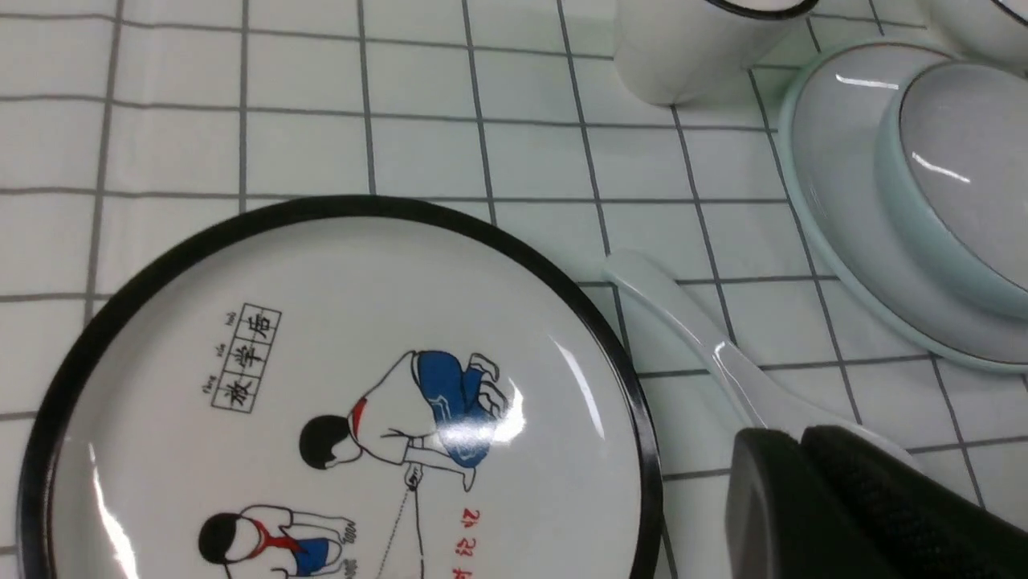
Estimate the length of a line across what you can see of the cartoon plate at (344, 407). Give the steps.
Real size ≈ 18.4 cm
Edges: (50, 388), (638, 388)
Apparent size = 638 - 50 = 588 px
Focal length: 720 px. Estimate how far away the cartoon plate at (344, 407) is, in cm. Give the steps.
Depth = focal length · real size / apparent size = 720 · 18.4 / 588 = 22.5 cm
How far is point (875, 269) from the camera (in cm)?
32.0
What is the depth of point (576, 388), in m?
0.262
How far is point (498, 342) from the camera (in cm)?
26.5
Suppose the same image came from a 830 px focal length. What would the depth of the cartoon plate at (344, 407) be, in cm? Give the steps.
Depth = focal length · real size / apparent size = 830 · 18.4 / 588 = 26.0 cm
